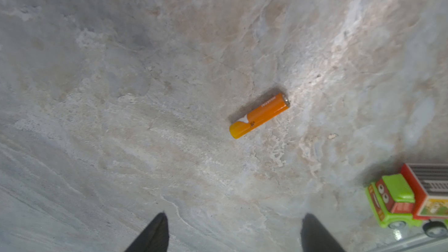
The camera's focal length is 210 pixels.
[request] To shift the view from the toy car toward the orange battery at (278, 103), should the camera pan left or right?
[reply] left
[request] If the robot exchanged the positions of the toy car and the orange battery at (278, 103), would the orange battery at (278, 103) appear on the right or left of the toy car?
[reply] right
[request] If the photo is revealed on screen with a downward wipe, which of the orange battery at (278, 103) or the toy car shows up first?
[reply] the orange battery
